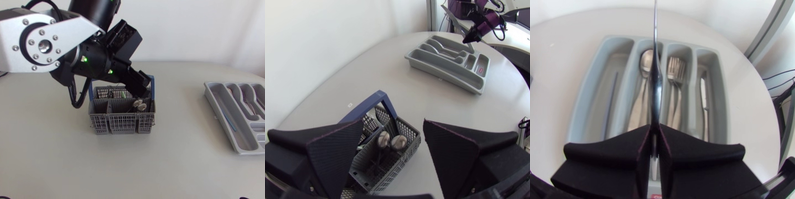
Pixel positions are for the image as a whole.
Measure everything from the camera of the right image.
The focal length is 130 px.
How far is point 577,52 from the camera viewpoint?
30.3 centimetres

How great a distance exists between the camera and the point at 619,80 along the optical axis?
0.898 feet

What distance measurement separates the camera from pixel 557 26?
0.374 meters

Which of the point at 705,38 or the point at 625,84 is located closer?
the point at 625,84

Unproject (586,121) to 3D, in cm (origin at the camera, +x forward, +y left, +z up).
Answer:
(21.9, 15.3, -4.6)

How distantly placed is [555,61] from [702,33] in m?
0.521

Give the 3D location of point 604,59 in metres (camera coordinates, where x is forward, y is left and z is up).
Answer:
(0.272, 0.140, 0.097)

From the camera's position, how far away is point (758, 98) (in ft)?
0.980

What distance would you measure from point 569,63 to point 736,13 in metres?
0.708

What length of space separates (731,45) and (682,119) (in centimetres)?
36.1

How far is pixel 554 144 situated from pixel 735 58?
1.887 ft

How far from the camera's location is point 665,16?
42.5 centimetres

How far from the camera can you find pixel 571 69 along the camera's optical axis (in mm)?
275

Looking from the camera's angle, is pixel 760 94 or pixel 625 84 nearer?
pixel 625 84

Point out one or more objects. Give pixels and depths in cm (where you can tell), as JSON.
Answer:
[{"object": "knife", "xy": [655, 55]}, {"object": "organizer", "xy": [592, 71], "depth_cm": 22.6}]

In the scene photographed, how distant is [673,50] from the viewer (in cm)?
27.5

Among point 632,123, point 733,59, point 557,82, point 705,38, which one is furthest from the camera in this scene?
point 705,38

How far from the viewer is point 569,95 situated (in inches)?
9.62
